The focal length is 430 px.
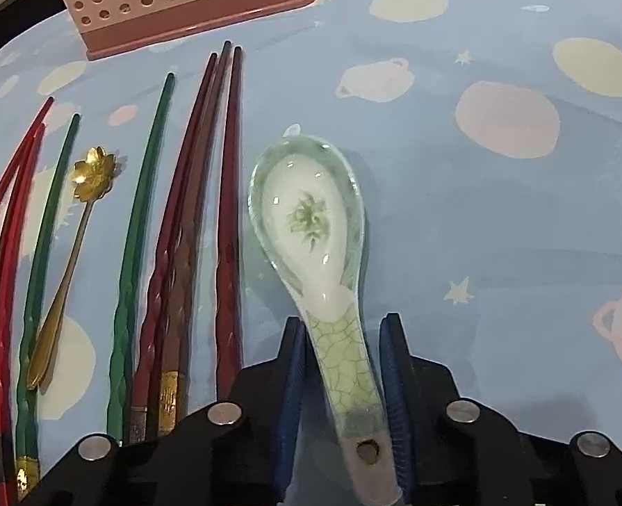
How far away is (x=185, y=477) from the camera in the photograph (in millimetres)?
63

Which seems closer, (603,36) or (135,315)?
(135,315)

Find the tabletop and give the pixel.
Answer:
(586, 245)

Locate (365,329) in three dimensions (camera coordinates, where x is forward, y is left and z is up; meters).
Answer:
(0.131, -0.016, -0.023)

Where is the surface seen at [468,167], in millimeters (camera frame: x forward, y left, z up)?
(155, -60, 32)

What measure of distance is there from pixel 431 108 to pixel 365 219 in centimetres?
6.6

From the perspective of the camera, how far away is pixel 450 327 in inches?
4.93

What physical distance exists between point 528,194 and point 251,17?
214 mm

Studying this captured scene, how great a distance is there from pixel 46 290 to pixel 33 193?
0.237 feet

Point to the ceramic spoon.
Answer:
(318,238)

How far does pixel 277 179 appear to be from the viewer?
15.5 cm

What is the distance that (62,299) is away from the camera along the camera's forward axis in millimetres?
160

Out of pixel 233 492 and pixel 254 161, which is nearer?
pixel 233 492

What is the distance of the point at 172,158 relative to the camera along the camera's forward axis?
0.629ft

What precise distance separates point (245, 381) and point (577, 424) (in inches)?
3.68

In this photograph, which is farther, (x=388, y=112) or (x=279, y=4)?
(x=279, y=4)

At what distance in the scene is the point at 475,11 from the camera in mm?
215

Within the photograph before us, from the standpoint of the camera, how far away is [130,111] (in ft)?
0.73

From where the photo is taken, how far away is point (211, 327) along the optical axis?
0.464ft
